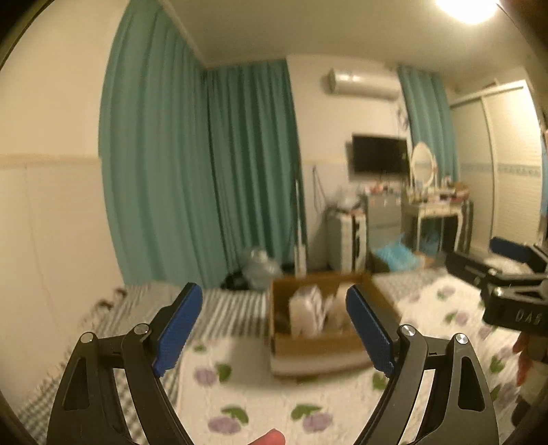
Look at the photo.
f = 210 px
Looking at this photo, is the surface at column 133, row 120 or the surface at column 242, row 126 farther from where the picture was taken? the surface at column 242, row 126
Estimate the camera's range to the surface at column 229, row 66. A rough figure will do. approx. 1.9 meters
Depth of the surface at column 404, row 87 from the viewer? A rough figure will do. approx. 1.8 meters
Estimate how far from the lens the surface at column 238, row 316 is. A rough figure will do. approx. 0.5 meters
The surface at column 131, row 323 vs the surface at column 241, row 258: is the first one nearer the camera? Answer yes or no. yes
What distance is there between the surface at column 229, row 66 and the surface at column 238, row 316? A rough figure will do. approx. 2.6 meters
